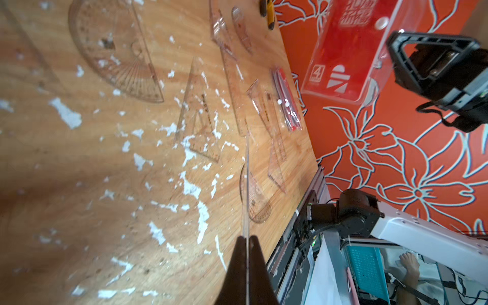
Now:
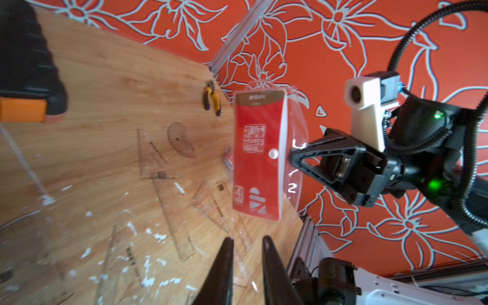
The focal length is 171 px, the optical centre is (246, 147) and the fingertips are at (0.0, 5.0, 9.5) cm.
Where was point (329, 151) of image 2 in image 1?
[439, 39]
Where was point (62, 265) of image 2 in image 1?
[154, 70]
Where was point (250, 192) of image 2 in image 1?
[332, 70]
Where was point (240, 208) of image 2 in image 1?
[315, 88]
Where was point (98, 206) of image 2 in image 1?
[179, 38]
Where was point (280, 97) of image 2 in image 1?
out of view
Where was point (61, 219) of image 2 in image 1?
[150, 26]
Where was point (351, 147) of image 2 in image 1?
[467, 39]
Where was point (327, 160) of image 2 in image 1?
[427, 55]
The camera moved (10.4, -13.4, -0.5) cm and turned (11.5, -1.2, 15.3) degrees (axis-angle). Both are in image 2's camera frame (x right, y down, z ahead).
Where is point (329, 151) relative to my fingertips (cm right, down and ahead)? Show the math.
Match in image 1: (439, 39)
Lens distortion: small
With the camera's turn undone = (439, 39) rotated by (-11.5, 1.2, -15.3) degrees = (395, 39)
Parallax in y = 39 - 151 = -112 px
Pixels from centre = 39 - 147 = -108 px
Depth = (focal length * move down - pixels from centre * move ahead) / parallax = (171 * (-13.4) - (-108) * (-0.5)) / (-112) = (-2291.4 - 54) / (-112) = -2345.4 / (-112) = 20.9 cm
Right of the camera = (x - centre x) * depth / focal length = (329 - 246) * 20.9 / 171 = 10.1 cm
Down from the camera = (y - centre y) * depth / focal length = (151 - 147) * 20.9 / 171 = 0.5 cm
Offset = (right, down, depth) - fingertips = (10.1, 0.5, 20.9) - (0.0, 5.0, 9.5) = (10.1, -4.5, 11.4) cm
If I closed now, would that point be between the fingertips? no
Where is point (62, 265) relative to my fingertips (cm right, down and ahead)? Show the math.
Match in image 1: (154, 70)
Lens distortion: small, but non-square pixels can throw off triangulation
Depth ≈ 19.1 cm
Right of the camera ≈ -20.7 cm
Down from the camera ≈ 12.4 cm
Offset = (right, down, depth) - fingertips = (-20.7, 12.4, 19.1) - (0.0, 5.0, 9.5) = (-20.7, 7.4, 9.6) cm
If I closed now, would that point be between the fingertips? no
